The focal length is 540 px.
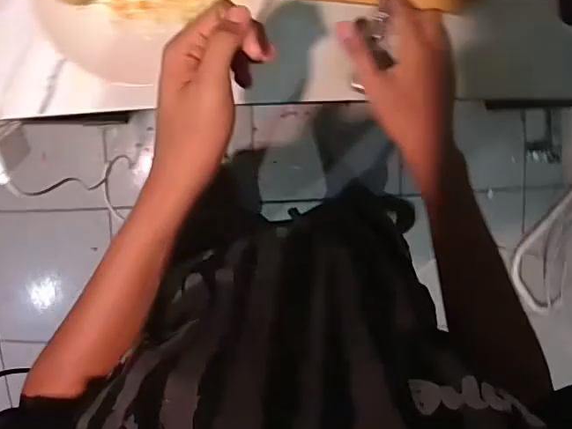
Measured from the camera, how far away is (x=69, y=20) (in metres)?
0.507

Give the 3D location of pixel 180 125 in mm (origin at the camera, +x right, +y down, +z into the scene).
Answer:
(-64, -54, 324)

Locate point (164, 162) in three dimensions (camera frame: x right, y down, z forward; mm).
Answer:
(-76, -33, 335)

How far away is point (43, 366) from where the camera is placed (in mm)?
379

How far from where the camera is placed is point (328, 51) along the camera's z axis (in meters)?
0.542

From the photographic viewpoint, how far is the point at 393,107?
0.442 m

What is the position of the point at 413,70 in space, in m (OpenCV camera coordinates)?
(0.110, -0.120, 0.443)

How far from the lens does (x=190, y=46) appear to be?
1.066ft

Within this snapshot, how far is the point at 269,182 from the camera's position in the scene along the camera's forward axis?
1431mm

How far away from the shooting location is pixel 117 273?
359 mm

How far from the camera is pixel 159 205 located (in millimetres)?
343

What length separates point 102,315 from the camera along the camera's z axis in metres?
0.364
